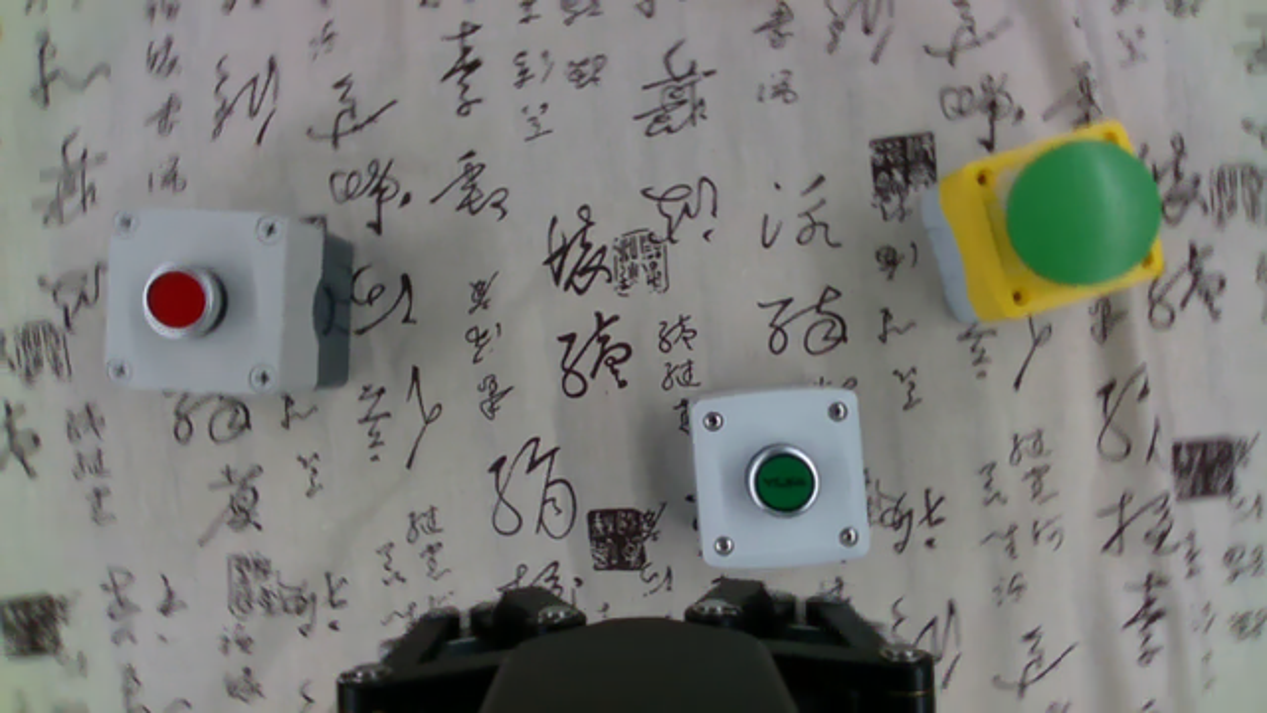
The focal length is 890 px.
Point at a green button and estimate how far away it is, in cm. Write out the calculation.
Position in the image: (784, 478)
Endpoints: (783, 448), (783, 513)
Size in the image = 513 − 448 = 65 px
True size ≈ 2.6 cm
Depth = focal length × true size / size in the image = 890 × 2.6 / 65 = 35.6 cm
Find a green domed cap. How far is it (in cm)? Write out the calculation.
Position in the image: (1083, 201)
Endpoints: (1006, 212), (1159, 212)
Size in the image = 1159 − 1006 = 153 px
True size ≈ 5.8 cm
Depth = focal length × true size / size in the image = 890 × 5.8 / 153 = 33.7 cm
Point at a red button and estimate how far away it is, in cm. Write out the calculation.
Position in the image: (179, 298)
Endpoints: (147, 300), (208, 300)
Size in the image = 208 − 147 = 61 px
True size ≈ 2.4 cm
Depth = focal length × true size / size in the image = 890 × 2.4 / 61 = 35.0 cm
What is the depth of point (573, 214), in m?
0.44
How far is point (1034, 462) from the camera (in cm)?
43.8
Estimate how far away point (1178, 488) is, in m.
0.44
